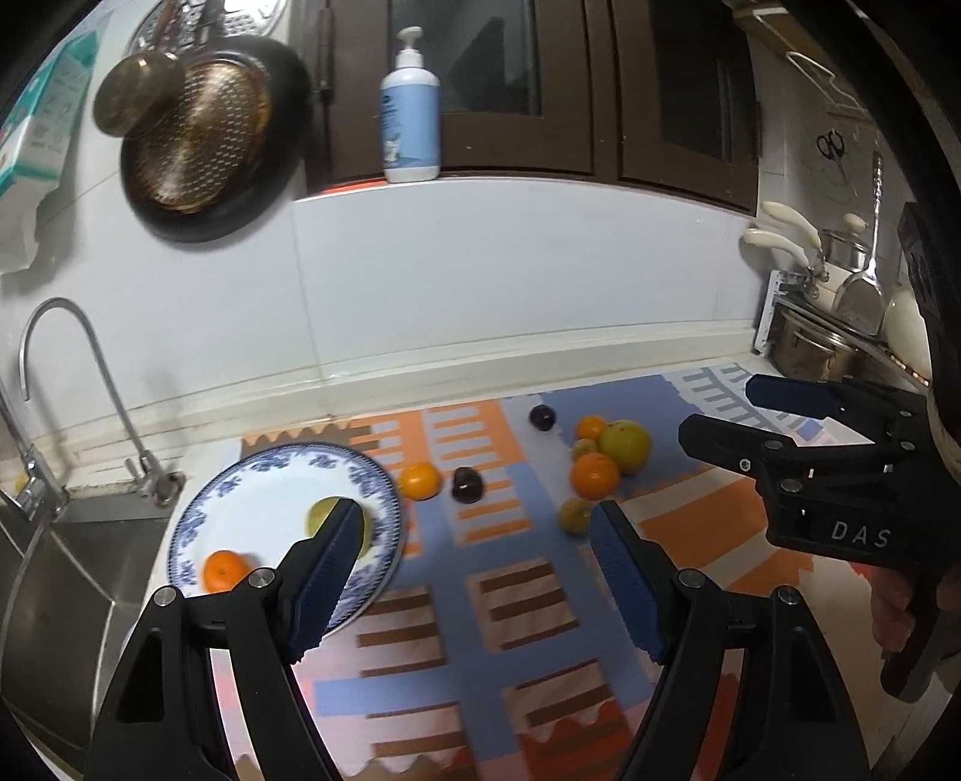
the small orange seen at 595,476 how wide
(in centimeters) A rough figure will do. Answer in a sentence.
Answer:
I'd estimate 4 centimetres.
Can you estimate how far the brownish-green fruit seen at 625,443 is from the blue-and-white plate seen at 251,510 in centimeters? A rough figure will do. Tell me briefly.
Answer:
Estimated: 33 centimetres.
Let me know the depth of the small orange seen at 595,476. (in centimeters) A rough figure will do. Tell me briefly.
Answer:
Approximately 28 centimetres.
